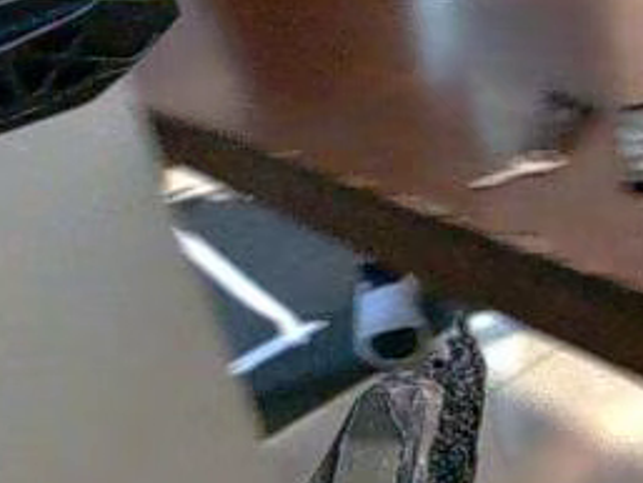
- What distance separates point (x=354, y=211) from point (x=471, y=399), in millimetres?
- 478 mm
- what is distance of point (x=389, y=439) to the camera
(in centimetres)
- 8.8 cm
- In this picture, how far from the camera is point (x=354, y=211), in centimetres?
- 57.5 cm
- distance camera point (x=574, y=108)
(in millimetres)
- 581 mm
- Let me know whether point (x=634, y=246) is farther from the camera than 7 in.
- Yep
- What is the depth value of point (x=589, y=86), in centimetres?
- 60.4 cm
